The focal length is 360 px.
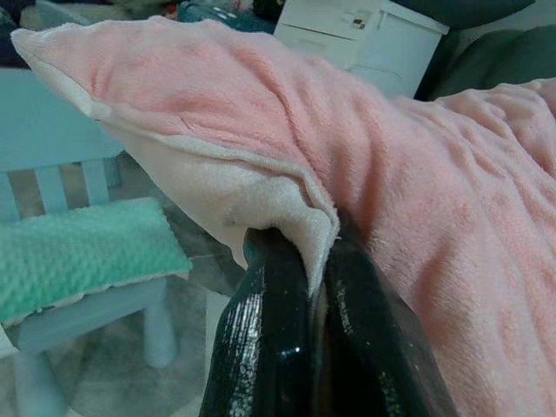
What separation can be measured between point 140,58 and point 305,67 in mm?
59

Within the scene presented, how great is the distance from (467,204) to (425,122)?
0.217 feet

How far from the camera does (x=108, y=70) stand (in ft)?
0.421

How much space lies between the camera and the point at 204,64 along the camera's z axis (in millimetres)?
117

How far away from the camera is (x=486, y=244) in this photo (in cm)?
9.2

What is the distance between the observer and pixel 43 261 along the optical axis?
0.689m

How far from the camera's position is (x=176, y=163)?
4.06 inches

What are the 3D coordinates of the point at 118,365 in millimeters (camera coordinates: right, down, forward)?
(-429, 413, 925)

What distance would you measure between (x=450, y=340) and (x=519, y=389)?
17 mm

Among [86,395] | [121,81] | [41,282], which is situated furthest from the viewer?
[86,395]

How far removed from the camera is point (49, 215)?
794 millimetres

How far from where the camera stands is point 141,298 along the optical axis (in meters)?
0.765

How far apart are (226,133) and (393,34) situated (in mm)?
1051

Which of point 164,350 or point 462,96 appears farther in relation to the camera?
point 164,350

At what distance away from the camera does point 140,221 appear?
83.1 centimetres

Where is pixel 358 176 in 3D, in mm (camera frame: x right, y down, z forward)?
(22, -9, 100)

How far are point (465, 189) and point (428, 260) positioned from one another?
0.027 metres

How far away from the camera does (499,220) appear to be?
0.108 m

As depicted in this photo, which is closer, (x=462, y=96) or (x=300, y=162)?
(x=300, y=162)

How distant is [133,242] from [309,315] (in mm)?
789

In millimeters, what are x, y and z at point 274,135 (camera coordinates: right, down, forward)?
(-2, -21, 101)

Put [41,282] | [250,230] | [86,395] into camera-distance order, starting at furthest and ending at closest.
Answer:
1. [86,395]
2. [41,282]
3. [250,230]
